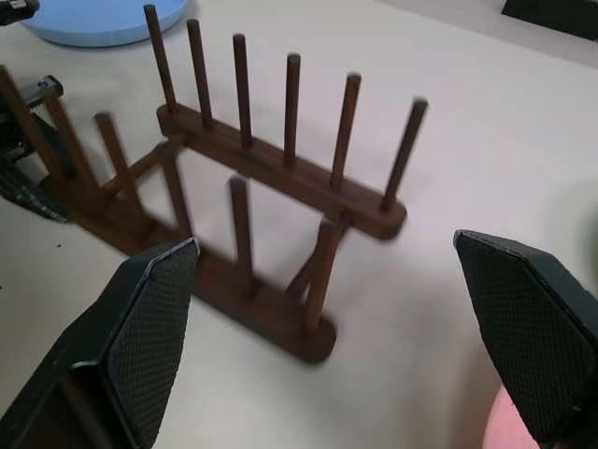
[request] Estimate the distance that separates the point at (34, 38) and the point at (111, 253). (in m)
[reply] The segment joining the point at (34, 38) and the point at (111, 253) has a length of 0.313m.
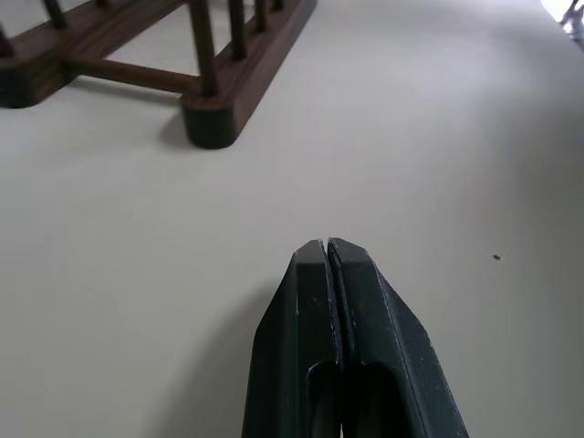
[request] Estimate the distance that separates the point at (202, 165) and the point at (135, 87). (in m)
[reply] The segment joining the point at (202, 165) and the point at (135, 87) has a length of 0.078m.
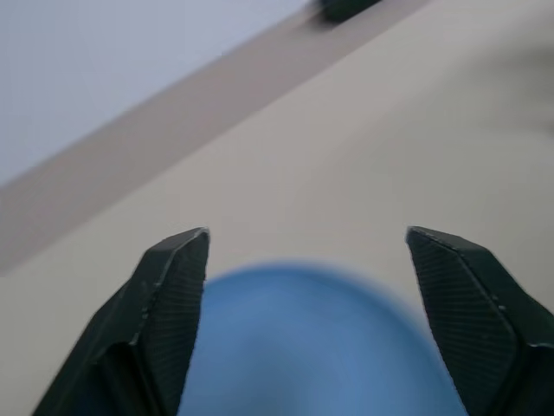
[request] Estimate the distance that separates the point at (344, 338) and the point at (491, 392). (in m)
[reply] The segment joining the point at (344, 338) and the point at (491, 392) has a length of 0.116m.
